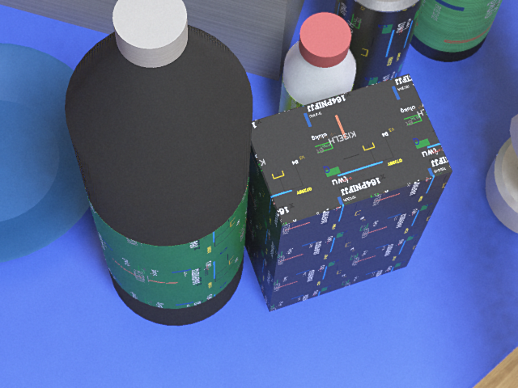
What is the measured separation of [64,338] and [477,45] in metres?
0.349

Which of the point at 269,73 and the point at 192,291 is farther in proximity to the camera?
the point at 269,73

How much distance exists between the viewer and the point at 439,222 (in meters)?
0.768

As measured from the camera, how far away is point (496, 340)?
738 millimetres

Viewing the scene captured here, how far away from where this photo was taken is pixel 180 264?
62.1 cm

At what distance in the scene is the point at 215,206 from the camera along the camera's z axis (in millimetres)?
564

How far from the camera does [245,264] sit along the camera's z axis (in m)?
0.752

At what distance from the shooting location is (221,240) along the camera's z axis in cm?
61.7

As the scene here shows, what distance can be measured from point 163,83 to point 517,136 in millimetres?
291

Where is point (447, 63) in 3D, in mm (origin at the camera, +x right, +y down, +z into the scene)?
(134, -93, 813)

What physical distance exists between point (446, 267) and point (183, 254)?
0.222m

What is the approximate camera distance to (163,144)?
0.503m

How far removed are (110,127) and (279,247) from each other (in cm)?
15.3

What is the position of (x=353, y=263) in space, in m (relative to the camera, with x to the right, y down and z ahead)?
(0.058, 0.043, 0.704)

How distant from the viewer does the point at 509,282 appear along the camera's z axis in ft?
2.471

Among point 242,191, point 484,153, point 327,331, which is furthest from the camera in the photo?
point 484,153

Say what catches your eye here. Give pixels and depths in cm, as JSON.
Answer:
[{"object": "bottle", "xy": [164, 159], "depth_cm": 50.9}]

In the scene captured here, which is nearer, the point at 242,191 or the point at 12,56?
the point at 242,191
